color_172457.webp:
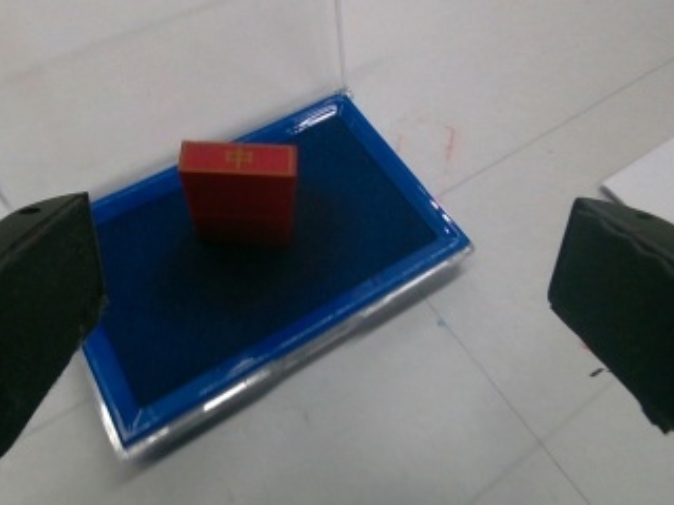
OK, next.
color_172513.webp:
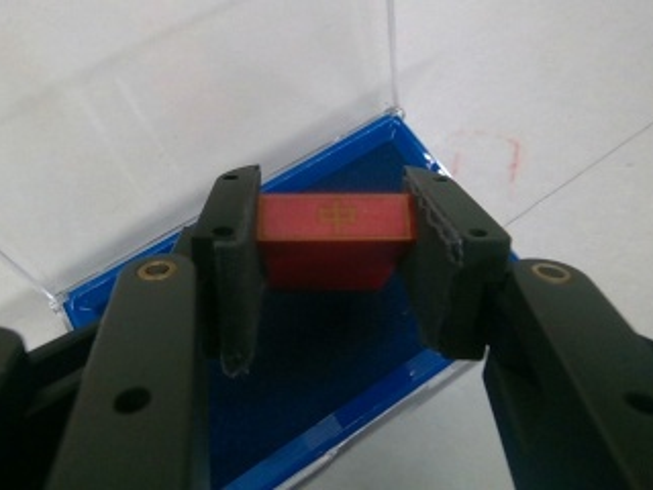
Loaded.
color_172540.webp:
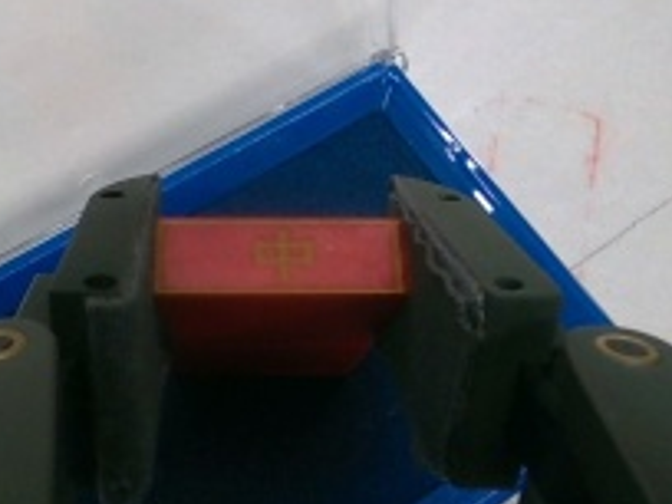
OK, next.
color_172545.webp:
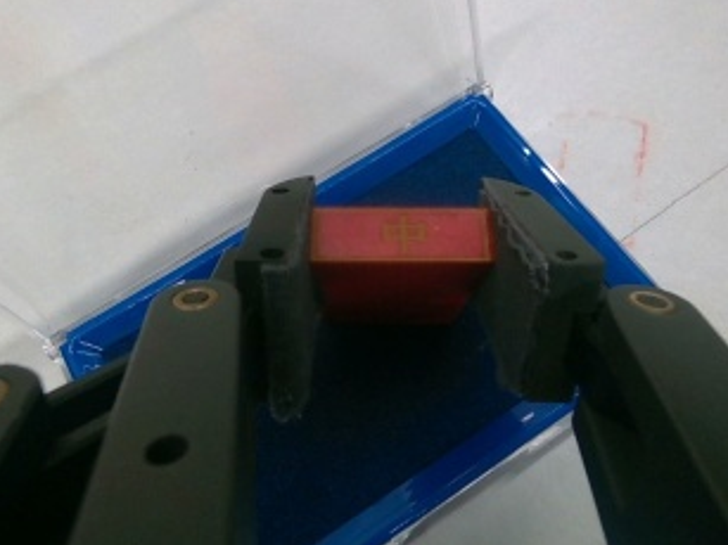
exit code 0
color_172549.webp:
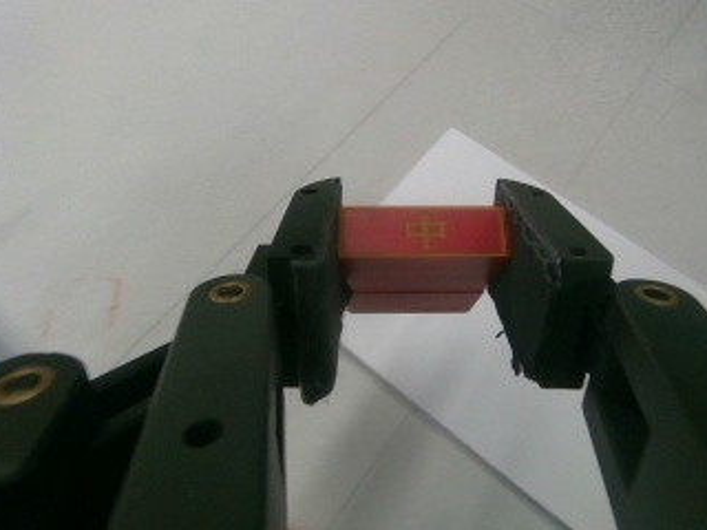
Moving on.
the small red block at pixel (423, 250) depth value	8.2 centimeters
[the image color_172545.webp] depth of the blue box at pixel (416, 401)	12.1 centimeters
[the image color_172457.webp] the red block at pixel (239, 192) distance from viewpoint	13.2 centimeters
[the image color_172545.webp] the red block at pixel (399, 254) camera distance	8.6 centimeters
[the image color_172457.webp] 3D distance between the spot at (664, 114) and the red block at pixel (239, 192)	21.5 centimeters
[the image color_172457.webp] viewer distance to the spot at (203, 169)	12.3 centimeters
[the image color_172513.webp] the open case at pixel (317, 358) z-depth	13.5 centimeters
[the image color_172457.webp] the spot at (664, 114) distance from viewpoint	23.2 centimeters
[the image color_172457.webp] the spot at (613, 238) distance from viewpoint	7.7 centimeters
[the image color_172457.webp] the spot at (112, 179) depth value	18.2 centimeters
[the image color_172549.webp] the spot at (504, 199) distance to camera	9.2 centimeters
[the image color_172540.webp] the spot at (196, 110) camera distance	16.3 centimeters
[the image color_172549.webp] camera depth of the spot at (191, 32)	24.4 centimeters
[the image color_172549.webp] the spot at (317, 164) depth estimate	21.0 centimeters
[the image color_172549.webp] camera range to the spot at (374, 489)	15.6 centimeters
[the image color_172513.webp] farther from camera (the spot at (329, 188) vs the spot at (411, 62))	the spot at (411, 62)
